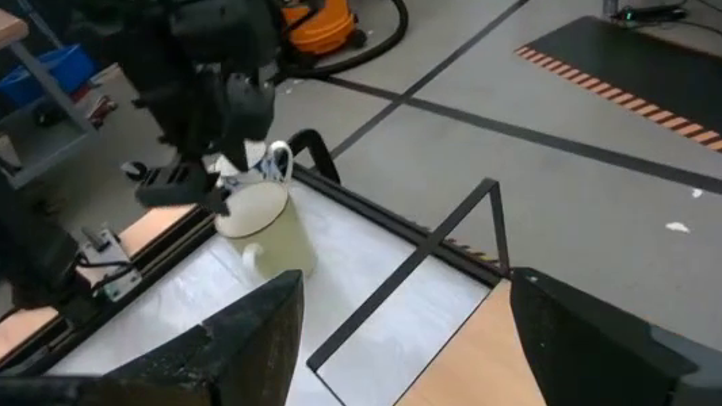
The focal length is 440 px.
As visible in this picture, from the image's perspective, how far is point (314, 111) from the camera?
8.626 ft

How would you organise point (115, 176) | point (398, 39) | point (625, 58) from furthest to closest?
point (398, 39), point (115, 176), point (625, 58)

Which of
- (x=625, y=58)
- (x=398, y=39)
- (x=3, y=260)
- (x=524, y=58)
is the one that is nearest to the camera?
(x=3, y=260)

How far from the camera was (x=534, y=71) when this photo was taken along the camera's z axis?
2262mm

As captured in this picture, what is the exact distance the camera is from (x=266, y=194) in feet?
1.74

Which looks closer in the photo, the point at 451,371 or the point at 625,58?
the point at 451,371

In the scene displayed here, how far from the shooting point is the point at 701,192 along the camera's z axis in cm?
145.2

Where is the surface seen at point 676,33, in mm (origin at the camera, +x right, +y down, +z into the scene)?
(1537, -828, 2114)

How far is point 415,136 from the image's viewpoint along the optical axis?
217.1cm

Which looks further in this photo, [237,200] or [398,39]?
[398,39]

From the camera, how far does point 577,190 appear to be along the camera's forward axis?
1.62 meters

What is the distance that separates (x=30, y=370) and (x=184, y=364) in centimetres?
70.1

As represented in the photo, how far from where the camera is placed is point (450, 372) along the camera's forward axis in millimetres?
385

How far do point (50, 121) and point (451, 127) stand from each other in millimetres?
2493

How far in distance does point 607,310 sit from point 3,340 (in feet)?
2.75

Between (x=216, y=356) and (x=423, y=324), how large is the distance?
0.44m

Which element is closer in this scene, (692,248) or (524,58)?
(692,248)

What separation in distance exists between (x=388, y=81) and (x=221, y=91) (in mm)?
2350

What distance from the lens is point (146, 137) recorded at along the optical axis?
2942mm

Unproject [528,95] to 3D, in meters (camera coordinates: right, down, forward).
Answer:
(0.816, -0.523, 2.126)

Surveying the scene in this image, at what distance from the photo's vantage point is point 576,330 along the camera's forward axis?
0.253 ft

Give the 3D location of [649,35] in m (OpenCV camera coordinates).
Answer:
(1.439, -0.834, 2.167)

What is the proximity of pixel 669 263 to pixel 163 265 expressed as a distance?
1.41 meters
